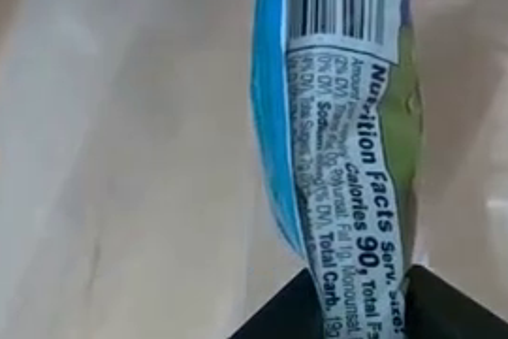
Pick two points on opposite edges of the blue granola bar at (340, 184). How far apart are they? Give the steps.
Real size: about 2.2 cm
Edges: (268, 189), (413, 181)
Apparent size = sqrt((413 - 268)^2 + (189 - 181)^2) = 145 px
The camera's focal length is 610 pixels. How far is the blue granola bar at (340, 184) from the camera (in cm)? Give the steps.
Distance = focal length * real size / apparent size = 610 * 2.2 / 145 = 9.3 cm
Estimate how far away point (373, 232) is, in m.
0.09
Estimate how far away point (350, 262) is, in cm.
8.8
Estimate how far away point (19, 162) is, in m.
0.24
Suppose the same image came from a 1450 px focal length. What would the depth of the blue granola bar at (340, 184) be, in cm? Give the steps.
Distance = focal length * real size / apparent size = 1450 * 2.2 / 145 = 22.0 cm
